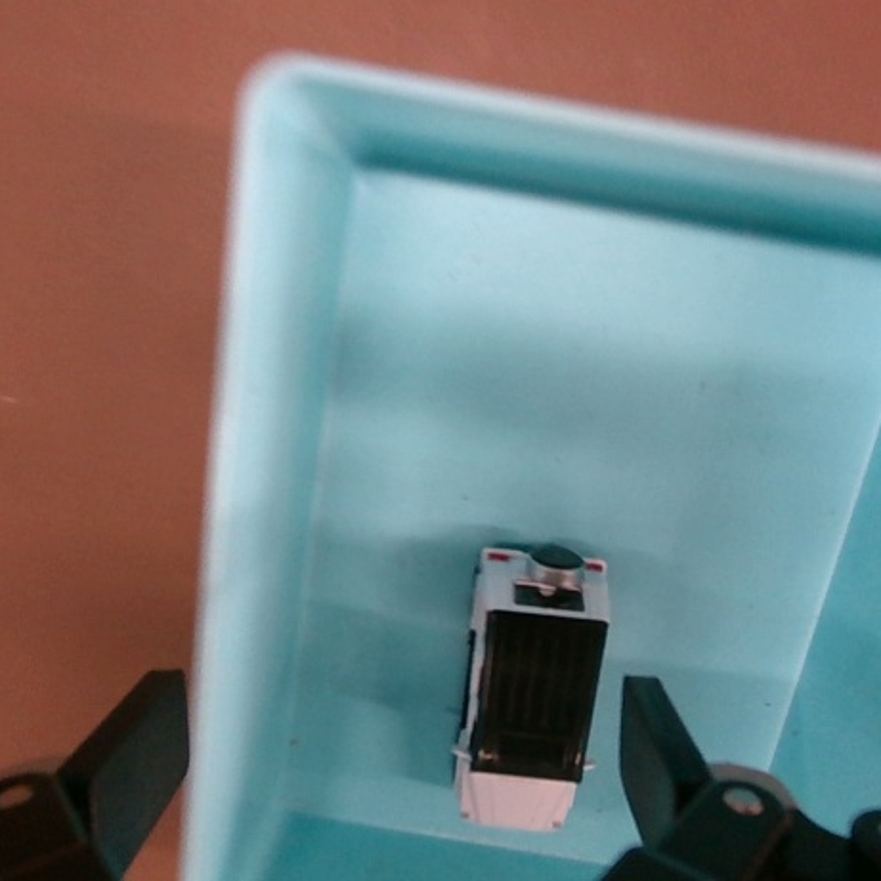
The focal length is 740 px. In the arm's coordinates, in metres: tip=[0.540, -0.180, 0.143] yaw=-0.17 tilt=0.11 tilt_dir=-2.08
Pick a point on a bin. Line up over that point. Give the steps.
Bin: at (234, 444)
Spot straight below the gripper: (443, 491)
Offset right in the image ~ -0.051 m
Offset up in the image ~ 0.045 m
Image right, in the arm's axes = (cos(yaw), sin(yaw)) = (cos(-0.17), sin(-0.17)) = (0.986, -0.169)
Image up, in the arm's axes = (-sin(yaw), cos(yaw)) = (0.169, 0.986)
Move = offset right * image right + offset up * image up = -0.051 * (0.986, -0.169) + 0.045 * (0.169, 0.986) = (-0.043, 0.053) m
New position = tip + move = (0.540, -0.180) + (-0.043, 0.053) = (0.497, -0.127) m
Distance to move = sqrt((-0.043)**2 + 0.053**2) = 0.068 m
Lined up before the move (within 0.02 m)? 0.068 >= 0.02, so no
